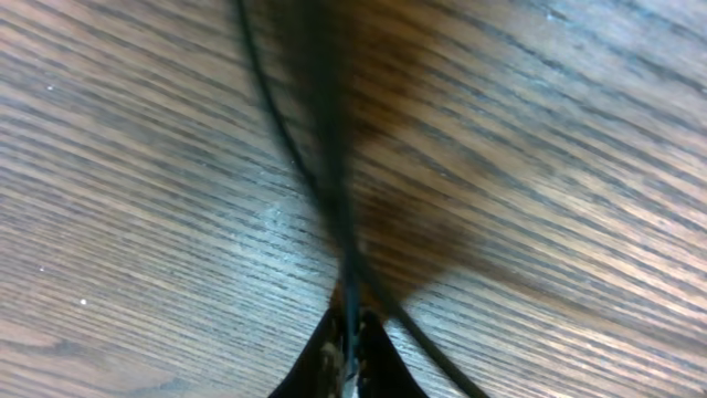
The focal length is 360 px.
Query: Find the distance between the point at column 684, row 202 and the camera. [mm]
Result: 67 mm
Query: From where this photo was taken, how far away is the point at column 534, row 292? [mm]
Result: 82 mm
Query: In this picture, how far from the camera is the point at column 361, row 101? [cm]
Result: 6.6 cm
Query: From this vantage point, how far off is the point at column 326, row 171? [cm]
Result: 7.3 cm
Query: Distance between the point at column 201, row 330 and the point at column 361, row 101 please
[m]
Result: 0.081 m
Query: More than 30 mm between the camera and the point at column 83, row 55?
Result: yes
